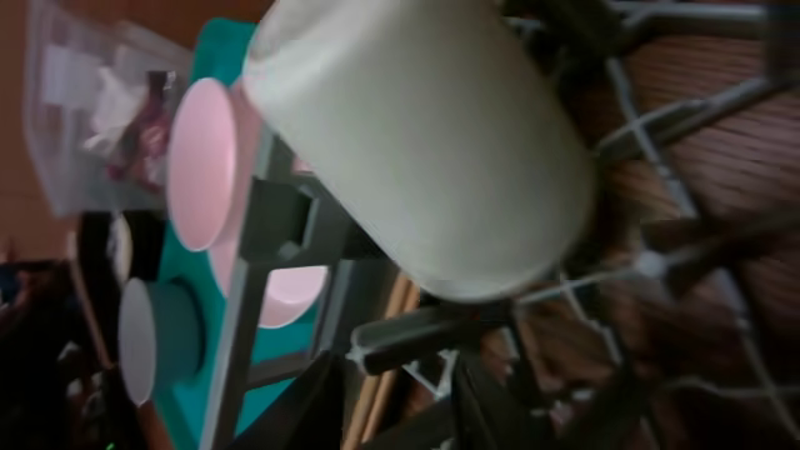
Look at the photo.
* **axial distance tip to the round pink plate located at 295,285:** 7 inches
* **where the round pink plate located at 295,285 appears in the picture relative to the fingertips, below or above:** above
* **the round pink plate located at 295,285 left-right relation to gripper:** left
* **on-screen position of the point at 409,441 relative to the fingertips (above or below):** below
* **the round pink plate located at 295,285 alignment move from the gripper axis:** left by 3 inches; down by 3 inches
